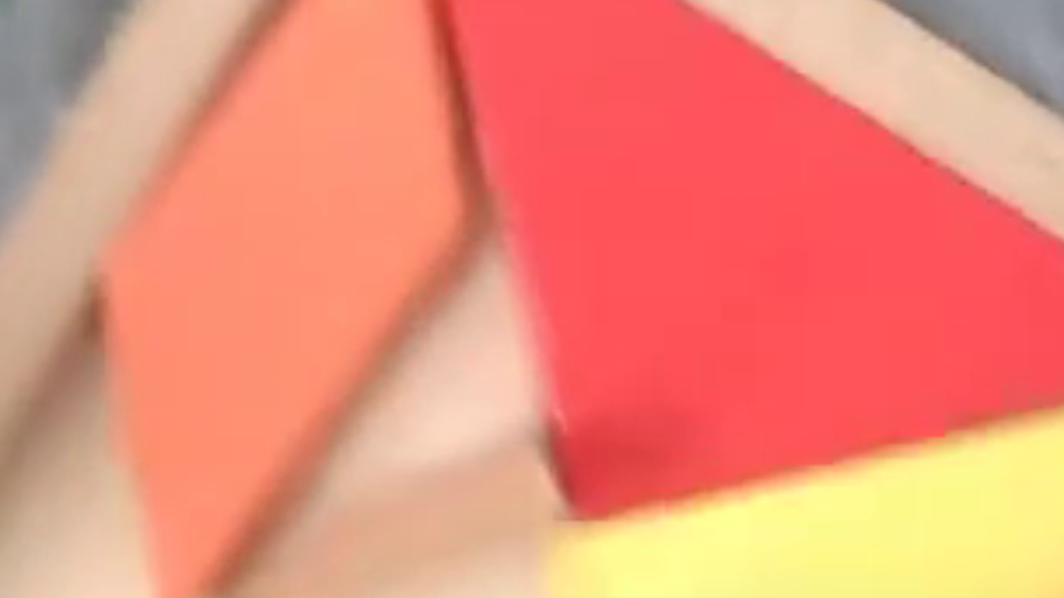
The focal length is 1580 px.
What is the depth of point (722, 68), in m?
0.16
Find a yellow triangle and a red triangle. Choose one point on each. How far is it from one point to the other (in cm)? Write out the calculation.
Yellow triangle: pixel (894, 592), depth ≈ 16.0 cm
Red triangle: pixel (775, 292), depth ≈ 15.8 cm
Offset in the image plane ≈ 3.2 cm
Depth offset = 16.0 - 15.8 = 0.2 cm
Total distance = √(offset in the image plane² + depth offset²) = √(3.2² + 0.2²) = 3.2 cm
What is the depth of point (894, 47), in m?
0.16
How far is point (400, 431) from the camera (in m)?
0.16
